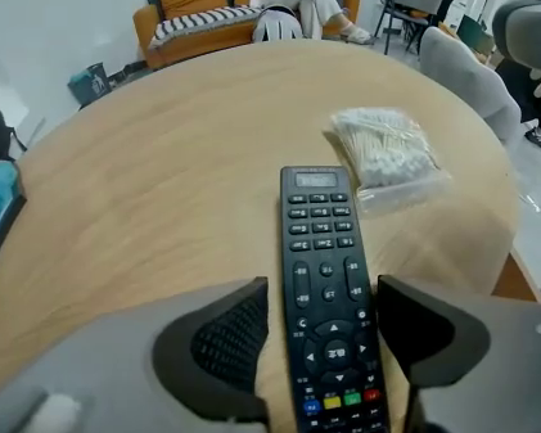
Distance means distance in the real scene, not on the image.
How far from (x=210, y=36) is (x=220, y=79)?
4.173 ft

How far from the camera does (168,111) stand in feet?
0.683

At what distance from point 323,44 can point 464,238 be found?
420 millimetres

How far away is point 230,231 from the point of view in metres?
0.134

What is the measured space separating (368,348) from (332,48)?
0.448 meters

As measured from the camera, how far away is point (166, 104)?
0.216m

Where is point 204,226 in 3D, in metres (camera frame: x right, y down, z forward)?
(-0.045, 0.008, 0.138)

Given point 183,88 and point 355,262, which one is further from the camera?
point 183,88

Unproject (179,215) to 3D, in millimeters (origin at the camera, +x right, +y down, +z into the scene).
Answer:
(-68, 0, 144)

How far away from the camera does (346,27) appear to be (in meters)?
0.853

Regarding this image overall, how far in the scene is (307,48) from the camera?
0.904ft

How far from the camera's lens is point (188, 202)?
148mm

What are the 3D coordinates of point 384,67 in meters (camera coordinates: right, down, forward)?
(0.189, -0.259, 0.233)

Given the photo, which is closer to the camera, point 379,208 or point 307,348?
point 307,348

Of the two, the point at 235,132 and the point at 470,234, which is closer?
the point at 470,234

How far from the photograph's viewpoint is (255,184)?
14.8 centimetres

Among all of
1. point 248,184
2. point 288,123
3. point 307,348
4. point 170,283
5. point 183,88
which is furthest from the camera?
point 183,88

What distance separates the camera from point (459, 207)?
0.376 feet

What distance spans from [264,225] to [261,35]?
4.155ft

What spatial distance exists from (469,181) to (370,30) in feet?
8.727

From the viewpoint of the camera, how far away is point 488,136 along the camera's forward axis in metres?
0.142

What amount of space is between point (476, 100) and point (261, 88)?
1293mm

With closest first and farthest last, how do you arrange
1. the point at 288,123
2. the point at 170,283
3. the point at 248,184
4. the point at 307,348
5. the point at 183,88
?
the point at 307,348
the point at 170,283
the point at 248,184
the point at 288,123
the point at 183,88
